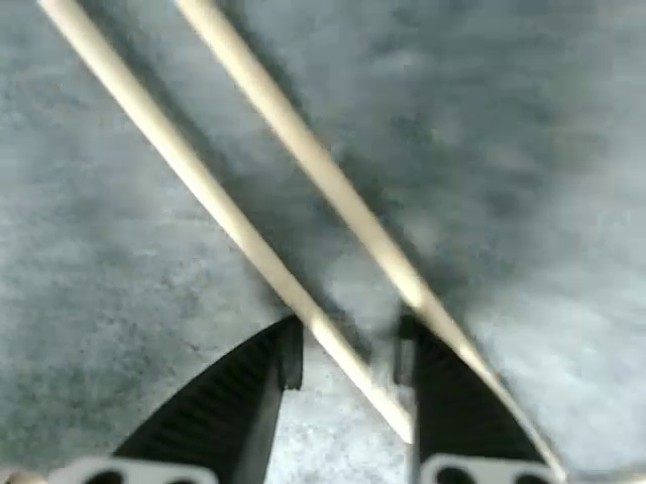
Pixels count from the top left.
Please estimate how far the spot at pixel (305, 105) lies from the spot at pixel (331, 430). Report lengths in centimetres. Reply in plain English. A string stretched from the spot at pixel (305, 105) to the spot at pixel (331, 430) would measure 9.3 cm.
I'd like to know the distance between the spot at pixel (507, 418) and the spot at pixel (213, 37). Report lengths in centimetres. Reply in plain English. The direct distance between the spot at pixel (507, 418) and the spot at pixel (213, 37) works out to 9.5 cm.
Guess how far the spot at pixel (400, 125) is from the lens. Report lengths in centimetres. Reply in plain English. From the lens, the spot at pixel (400, 125) is about 10.1 cm away.
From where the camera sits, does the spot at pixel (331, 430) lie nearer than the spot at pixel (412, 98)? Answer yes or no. no
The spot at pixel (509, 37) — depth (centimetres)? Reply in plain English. The photo places the spot at pixel (509, 37) at a depth of 9.4 cm.
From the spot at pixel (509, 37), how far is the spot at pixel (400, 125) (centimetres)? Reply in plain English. The spot at pixel (509, 37) and the spot at pixel (400, 125) are 2.8 cm apart.
